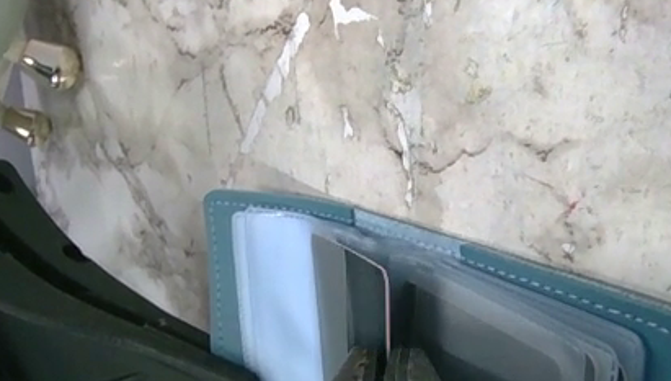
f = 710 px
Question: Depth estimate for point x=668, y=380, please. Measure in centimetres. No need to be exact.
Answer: 10 centimetres

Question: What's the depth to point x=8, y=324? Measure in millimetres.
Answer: 219 millimetres

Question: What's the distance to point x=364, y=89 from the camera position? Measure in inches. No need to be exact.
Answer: 7 inches

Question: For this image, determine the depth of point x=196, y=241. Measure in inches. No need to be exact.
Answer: 11 inches

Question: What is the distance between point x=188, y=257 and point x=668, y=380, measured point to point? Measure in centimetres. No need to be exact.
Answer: 23 centimetres

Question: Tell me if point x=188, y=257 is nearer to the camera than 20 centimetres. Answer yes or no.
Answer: No

